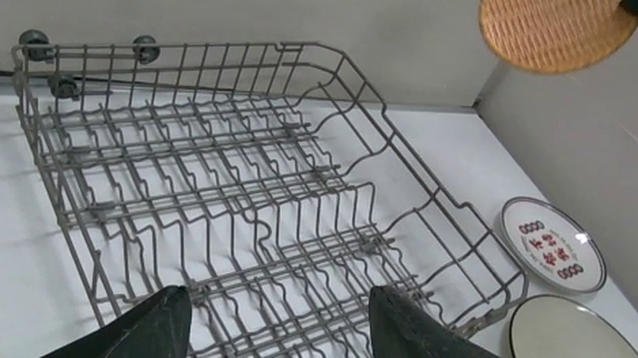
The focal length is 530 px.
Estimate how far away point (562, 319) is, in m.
0.687
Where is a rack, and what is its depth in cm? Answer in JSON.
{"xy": [229, 170], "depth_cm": 65.4}
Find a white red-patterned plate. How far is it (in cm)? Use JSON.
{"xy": [546, 238], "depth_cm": 80.4}
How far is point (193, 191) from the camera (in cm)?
61.1
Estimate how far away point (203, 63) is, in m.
0.694
